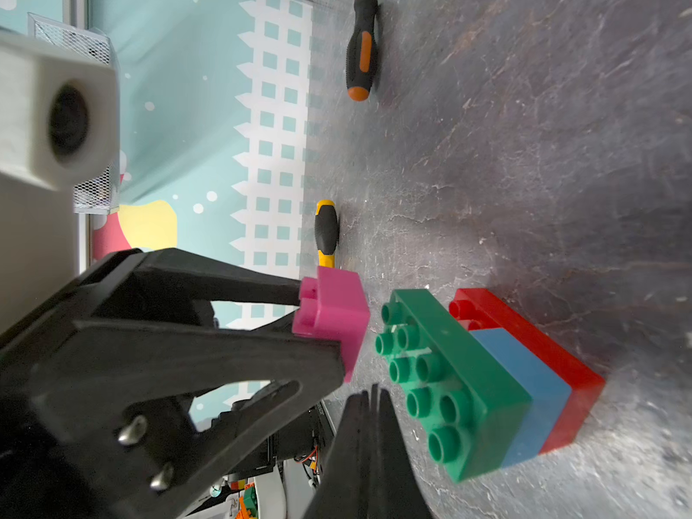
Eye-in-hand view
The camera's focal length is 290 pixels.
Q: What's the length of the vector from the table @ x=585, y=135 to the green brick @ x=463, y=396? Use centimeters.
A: Roughly 10.5 cm
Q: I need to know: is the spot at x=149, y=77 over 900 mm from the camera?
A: No
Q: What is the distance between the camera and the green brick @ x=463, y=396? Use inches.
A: Roughly 3.5 in
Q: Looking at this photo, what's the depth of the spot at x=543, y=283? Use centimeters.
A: Roughly 12.2 cm
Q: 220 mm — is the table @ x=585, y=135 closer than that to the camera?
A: Yes
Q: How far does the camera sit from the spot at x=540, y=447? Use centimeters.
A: Roughly 10.2 cm
